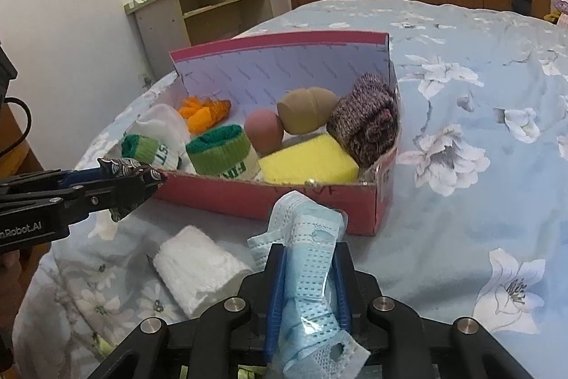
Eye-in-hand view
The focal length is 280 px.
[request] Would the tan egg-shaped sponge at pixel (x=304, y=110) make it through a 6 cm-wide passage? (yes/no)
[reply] yes
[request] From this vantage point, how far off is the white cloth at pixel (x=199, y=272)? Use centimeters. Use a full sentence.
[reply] From the lens, the white cloth at pixel (x=199, y=272) is about 15.4 cm away.
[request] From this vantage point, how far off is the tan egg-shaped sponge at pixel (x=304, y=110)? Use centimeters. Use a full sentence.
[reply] The camera is separated from the tan egg-shaped sponge at pixel (x=304, y=110) by 23.1 cm.
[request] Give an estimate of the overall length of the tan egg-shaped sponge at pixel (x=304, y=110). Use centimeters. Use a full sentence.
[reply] Based on the photo, the length of the tan egg-shaped sponge at pixel (x=304, y=110) is estimated at 5.4 cm.
